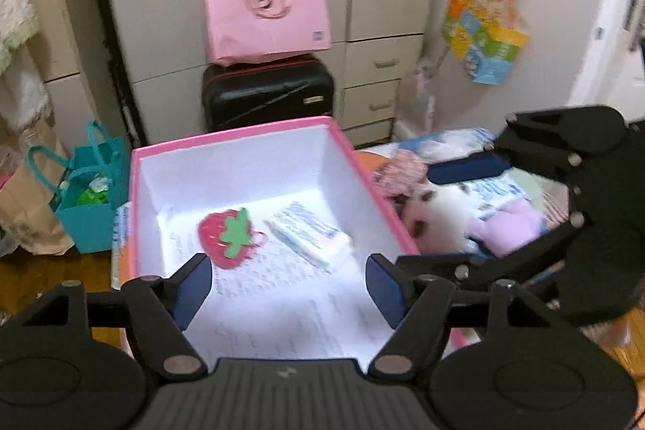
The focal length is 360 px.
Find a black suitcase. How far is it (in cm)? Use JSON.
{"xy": [241, 95], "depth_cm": 90.2}
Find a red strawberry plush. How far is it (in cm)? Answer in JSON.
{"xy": [226, 232], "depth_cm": 35.4}
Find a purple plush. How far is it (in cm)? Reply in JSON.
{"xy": [517, 223], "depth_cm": 36.0}
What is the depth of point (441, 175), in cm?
21.5
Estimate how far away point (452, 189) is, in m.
0.35
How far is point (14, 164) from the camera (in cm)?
83.3
